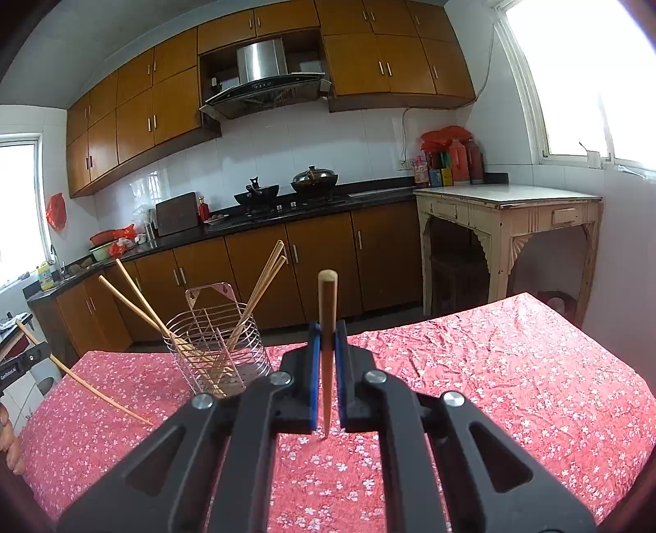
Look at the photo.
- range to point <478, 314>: 0.44 metres
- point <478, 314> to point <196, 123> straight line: 1.80 metres
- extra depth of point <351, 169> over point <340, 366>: 1.75 metres
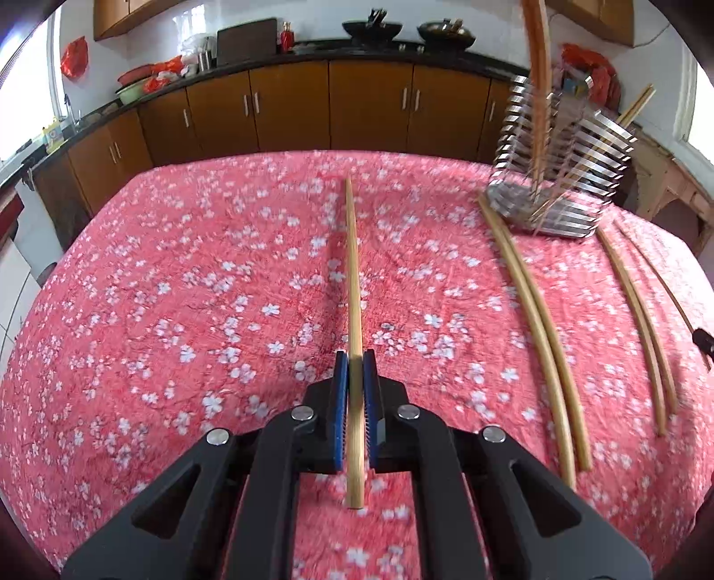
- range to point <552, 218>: 0.21 metres
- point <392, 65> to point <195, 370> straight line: 1.30 metres
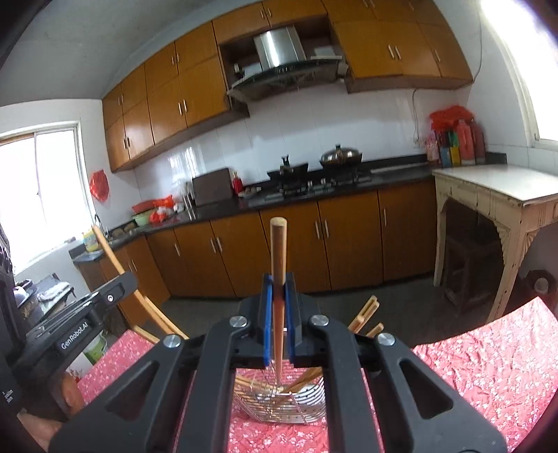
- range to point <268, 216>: 1.35 metres
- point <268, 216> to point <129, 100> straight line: 1.85 metres
